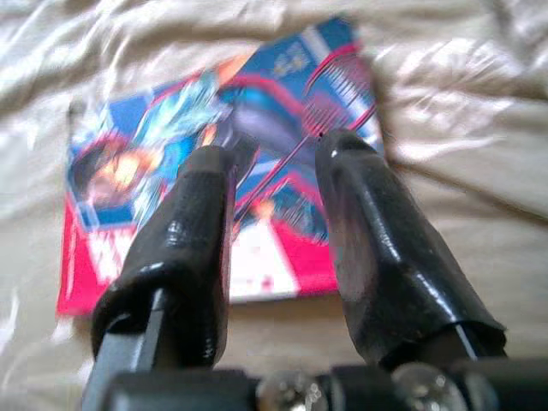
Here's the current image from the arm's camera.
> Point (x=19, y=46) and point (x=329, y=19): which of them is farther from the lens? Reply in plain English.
Of point (x=19, y=46) and point (x=329, y=19), the camera is farther from point (x=19, y=46).
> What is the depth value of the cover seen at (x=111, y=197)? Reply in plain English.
Along the camera's viewing axis, the cover seen at (x=111, y=197) is 23.6 cm out.
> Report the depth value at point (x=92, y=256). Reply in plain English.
Along the camera's viewing axis, point (x=92, y=256) is 22.7 cm out.
